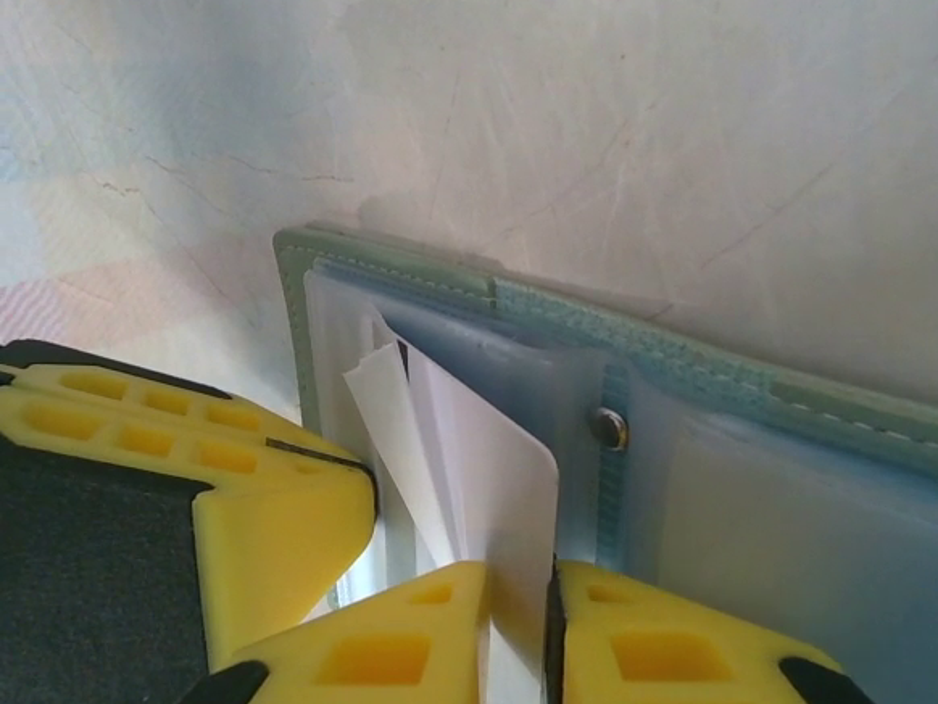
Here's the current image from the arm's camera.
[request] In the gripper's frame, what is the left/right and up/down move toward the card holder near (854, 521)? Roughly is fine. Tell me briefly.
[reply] Slide 0.04 m to the right and 0.03 m up.
